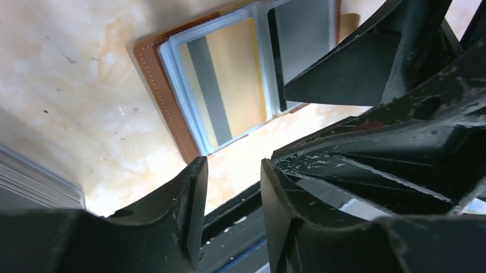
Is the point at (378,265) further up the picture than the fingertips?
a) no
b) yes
a) no
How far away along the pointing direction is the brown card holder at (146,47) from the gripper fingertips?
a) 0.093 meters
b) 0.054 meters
b) 0.054 meters
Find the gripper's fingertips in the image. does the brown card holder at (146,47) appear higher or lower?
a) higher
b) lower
a) higher
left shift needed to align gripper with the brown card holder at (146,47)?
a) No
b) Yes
b) Yes
